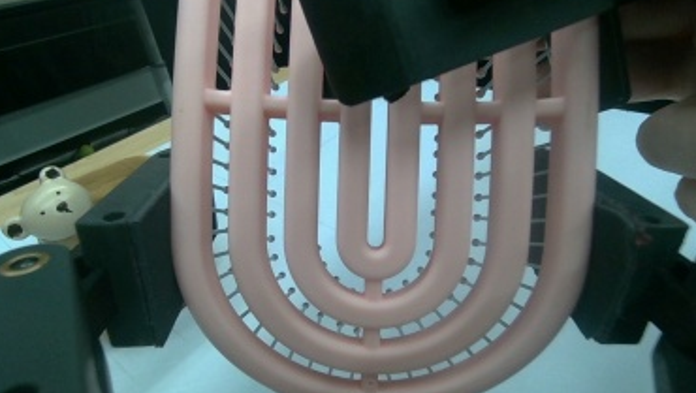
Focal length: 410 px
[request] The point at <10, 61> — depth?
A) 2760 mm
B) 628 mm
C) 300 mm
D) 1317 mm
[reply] D
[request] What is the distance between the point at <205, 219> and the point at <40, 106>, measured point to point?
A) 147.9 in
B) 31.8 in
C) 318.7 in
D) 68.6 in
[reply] D
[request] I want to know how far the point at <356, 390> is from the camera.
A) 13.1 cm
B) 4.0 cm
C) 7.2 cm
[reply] C
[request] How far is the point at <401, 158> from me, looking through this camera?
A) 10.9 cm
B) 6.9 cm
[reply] B
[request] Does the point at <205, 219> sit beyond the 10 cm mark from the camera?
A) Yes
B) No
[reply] B
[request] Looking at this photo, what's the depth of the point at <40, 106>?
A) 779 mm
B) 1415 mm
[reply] B
